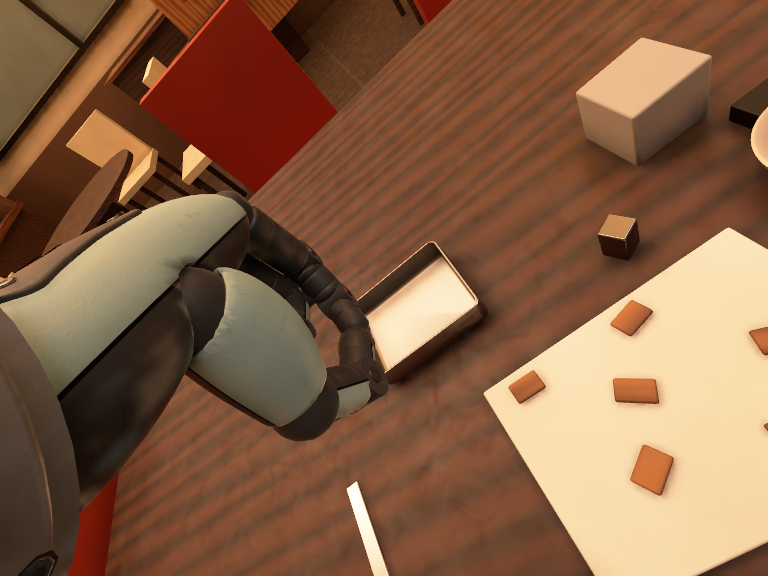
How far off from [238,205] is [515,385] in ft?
1.06

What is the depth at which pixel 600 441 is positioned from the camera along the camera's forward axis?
30.5cm

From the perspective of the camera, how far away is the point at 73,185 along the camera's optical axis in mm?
4129

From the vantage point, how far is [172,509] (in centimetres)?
58.1

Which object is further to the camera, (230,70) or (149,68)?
(149,68)

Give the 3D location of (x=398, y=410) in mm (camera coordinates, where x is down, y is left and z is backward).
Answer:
(142, -17, -433)

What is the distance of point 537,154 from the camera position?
18.98 inches

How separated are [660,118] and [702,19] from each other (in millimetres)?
193

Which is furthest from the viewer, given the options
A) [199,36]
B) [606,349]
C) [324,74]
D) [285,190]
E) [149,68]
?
[324,74]

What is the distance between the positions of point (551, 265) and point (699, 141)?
0.18 metres

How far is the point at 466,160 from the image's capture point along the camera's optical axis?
0.55m

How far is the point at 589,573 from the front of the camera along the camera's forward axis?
281mm

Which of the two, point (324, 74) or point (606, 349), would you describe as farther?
point (324, 74)

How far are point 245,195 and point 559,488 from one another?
3.03m

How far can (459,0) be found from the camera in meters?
0.77

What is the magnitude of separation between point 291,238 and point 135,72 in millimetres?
4213

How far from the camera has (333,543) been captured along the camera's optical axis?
1.333 feet

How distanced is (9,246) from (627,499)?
4420mm

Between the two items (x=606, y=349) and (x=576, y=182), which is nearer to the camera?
(x=606, y=349)

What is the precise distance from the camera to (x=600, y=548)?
277 mm

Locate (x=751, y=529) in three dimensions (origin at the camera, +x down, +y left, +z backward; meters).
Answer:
(0.156, -0.237, -0.240)

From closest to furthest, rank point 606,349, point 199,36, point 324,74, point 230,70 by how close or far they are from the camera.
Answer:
point 606,349
point 199,36
point 230,70
point 324,74

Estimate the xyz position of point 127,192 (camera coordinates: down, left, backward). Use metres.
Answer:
(-0.790, 2.123, -3.082)
